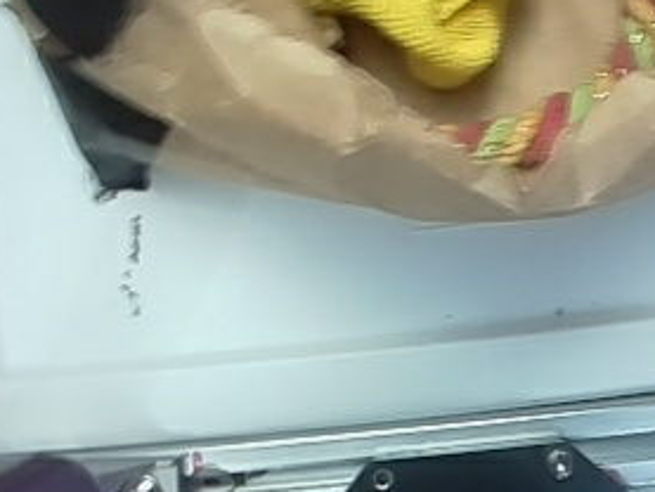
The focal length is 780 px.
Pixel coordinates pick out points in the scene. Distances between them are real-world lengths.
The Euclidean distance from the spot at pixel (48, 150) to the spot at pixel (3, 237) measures 3.6 cm.
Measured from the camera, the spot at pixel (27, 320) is 29.2 cm away.
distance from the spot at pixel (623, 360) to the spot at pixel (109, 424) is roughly 18.6 cm
